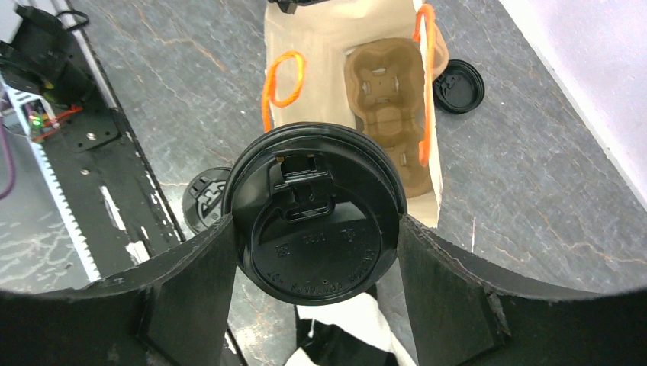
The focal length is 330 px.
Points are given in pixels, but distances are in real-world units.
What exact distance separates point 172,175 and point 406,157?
13.50 inches

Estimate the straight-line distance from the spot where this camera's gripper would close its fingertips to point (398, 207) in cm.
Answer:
3.7

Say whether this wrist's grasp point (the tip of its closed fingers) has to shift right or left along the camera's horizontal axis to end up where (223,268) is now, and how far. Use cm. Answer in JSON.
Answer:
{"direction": "left", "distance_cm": 3.4}

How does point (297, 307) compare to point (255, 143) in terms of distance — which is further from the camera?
point (297, 307)

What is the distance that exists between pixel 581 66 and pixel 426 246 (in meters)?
0.686

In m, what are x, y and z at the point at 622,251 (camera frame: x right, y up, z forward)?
(0.509, -0.114, 0.554)

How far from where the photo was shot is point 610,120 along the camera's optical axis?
58.2cm

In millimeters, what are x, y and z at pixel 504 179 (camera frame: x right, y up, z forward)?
(309, 8, 555)

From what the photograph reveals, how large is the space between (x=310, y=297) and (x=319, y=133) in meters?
0.076

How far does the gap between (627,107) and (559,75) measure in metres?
0.118

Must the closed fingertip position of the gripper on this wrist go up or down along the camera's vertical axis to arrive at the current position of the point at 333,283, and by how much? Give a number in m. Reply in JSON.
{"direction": "down", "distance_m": 0.029}

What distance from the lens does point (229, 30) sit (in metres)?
0.553

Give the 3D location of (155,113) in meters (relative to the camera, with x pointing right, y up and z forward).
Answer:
(-0.259, 0.109, 0.509)

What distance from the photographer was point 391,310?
0.490 m

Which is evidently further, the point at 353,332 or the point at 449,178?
the point at 449,178

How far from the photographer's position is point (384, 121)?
1.490ft

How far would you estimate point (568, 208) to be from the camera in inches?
21.99

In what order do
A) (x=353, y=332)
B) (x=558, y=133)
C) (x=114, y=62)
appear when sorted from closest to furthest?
(x=353, y=332)
(x=114, y=62)
(x=558, y=133)

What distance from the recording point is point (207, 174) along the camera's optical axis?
0.381 metres

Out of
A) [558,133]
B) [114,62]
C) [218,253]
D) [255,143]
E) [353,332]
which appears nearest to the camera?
[218,253]

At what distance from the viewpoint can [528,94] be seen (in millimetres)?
596

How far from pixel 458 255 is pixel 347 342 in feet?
1.259

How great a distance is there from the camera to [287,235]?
144 millimetres

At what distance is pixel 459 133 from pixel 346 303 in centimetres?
34.2

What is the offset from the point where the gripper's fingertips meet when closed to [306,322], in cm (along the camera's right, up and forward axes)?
(-2.0, -17.4, 30.6)

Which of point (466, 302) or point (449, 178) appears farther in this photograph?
point (449, 178)

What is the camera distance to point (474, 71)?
0.560 metres
